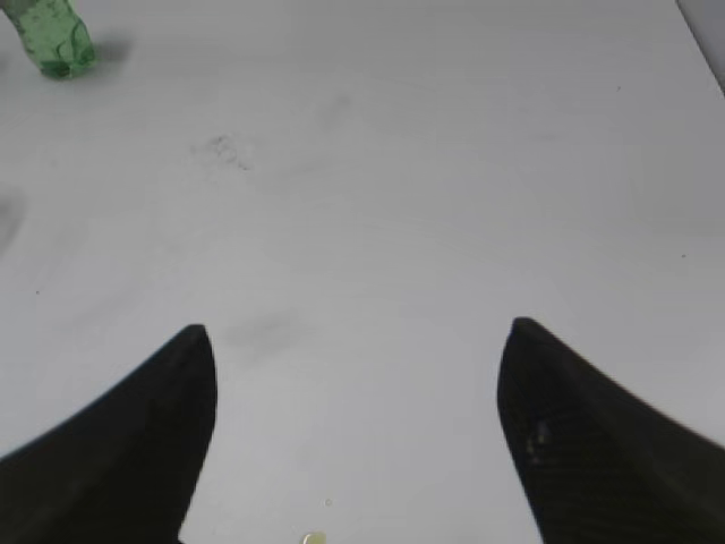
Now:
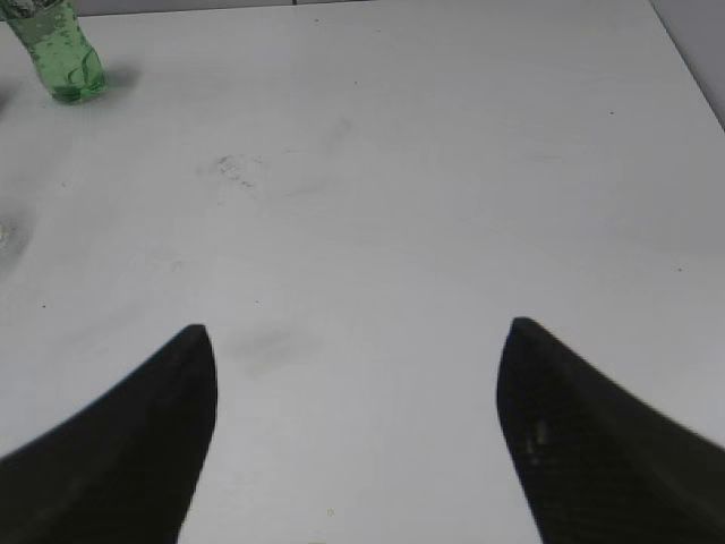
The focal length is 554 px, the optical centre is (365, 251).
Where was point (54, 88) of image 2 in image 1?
[42, 63]
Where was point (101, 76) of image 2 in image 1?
[90, 50]
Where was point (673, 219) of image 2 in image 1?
[677, 204]
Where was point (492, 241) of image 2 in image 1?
[492, 227]
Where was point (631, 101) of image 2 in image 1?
[637, 79]
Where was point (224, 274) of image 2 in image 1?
[220, 260]
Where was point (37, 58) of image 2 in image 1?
[24, 32]
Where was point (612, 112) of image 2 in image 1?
[617, 91]
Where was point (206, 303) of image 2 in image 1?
[202, 290]
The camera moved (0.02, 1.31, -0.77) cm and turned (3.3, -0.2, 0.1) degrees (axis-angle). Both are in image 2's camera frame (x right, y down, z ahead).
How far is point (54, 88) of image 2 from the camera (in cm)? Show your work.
Same point in image 1: (42, 63)
Lens distortion: small
Without the rotation = (42, 63) rotated by (-3.3, 0.2, -0.1) degrees = (50, 99)
Shift in y = 99 - 88 = 11 px
Pixels from centre = 99 - 251 = -152 px
Depth = (focal length * move down - pixels from centre * move ahead) / shift = (554 * 1.31 - (-152) * (-0.77)) / 11 = (725.74 - 117.04) / 11 = 608.7 / 11 = 55.3 cm
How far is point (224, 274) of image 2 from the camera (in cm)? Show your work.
Same point in image 1: (220, 260)
Lens distortion: small
Without the rotation = (220, 260) rotated by (-3.3, 0.2, -0.1) degrees = (222, 292)
Shift in y = 292 - 274 = 18 px
Pixels from centre = 292 - 251 = 41 px
Depth = (focal length * move down - pixels from centre * move ahead) / shift = (554 * 1.31 - 41 * (-0.77)) / 18 = (725.74 - (-31.57)) / 18 = 757.31 / 18 = 42.1 cm
